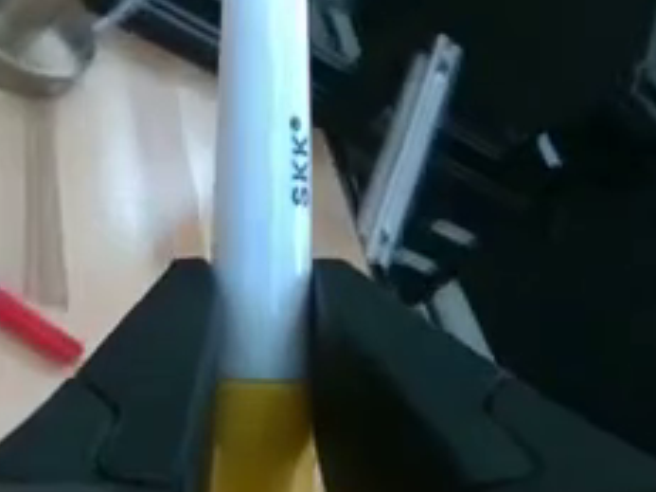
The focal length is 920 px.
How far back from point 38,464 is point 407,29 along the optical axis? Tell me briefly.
545 millimeters, approximately.
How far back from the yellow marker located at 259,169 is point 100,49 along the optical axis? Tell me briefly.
399 millimeters, approximately.
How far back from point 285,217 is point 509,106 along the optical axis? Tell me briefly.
684 millimeters, approximately.
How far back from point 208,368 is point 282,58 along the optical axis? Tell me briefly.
21 millimeters, approximately.
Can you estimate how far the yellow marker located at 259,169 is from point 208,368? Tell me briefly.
Roughly 27 millimeters in a straight line.
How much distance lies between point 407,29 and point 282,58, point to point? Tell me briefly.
518 millimeters or so.
